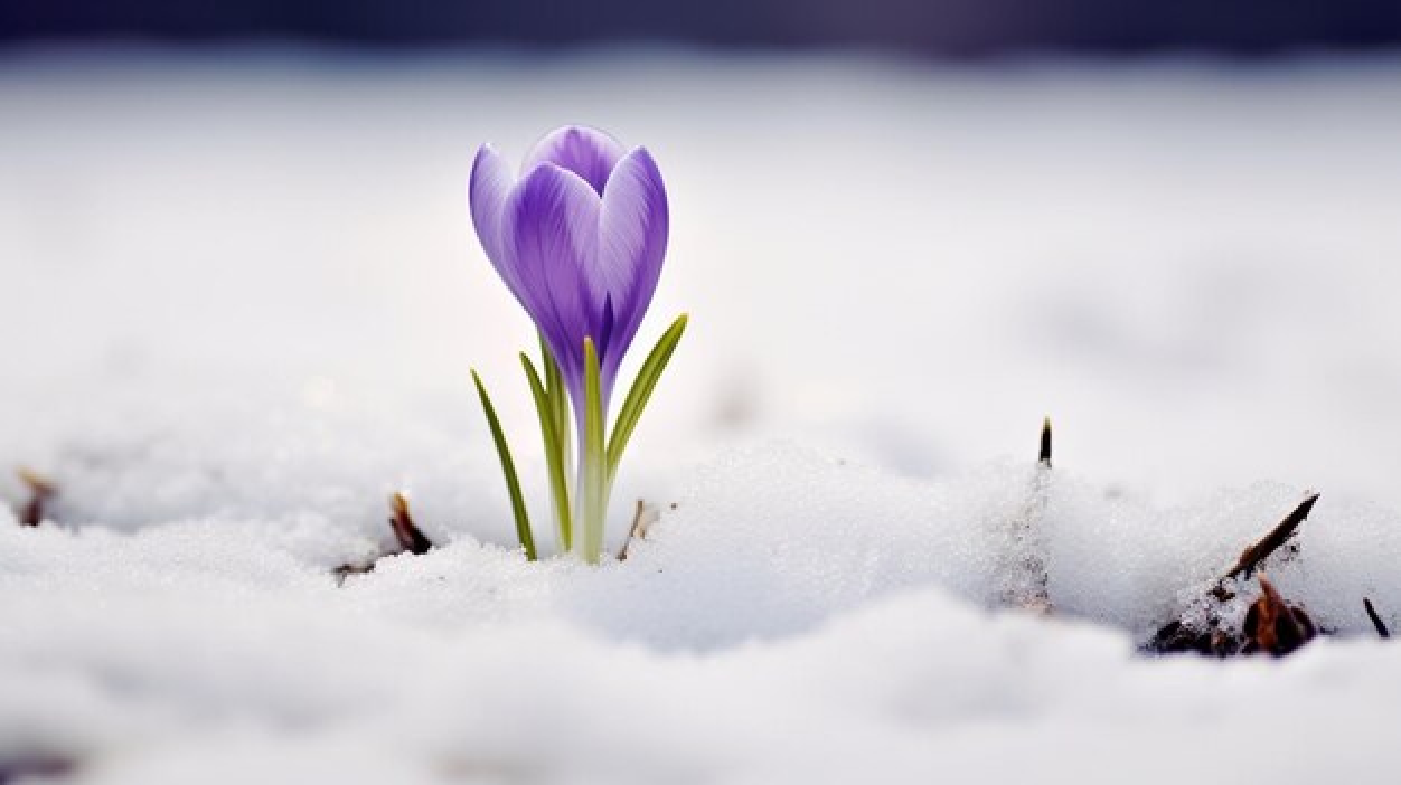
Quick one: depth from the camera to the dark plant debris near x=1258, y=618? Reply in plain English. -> Seen from the camera, the dark plant debris near x=1258, y=618 lies at a depth of 383 mm.
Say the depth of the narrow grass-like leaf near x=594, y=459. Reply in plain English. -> The depth of the narrow grass-like leaf near x=594, y=459 is 417 mm.
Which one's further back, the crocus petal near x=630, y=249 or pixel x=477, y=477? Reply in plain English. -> Looking at the crocus petal near x=630, y=249 and pixel x=477, y=477, the one further back is pixel x=477, y=477.
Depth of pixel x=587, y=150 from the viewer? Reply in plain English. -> In this image, the depth of pixel x=587, y=150 is roughly 407 mm.
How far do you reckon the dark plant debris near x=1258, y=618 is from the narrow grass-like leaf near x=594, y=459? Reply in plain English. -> The estimated distance from the narrow grass-like leaf near x=594, y=459 to the dark plant debris near x=1258, y=618 is 120 mm.
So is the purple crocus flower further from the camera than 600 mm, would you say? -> nope
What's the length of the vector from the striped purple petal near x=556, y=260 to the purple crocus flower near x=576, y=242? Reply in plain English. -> Between the striped purple petal near x=556, y=260 and the purple crocus flower near x=576, y=242, the distance is 5 mm.
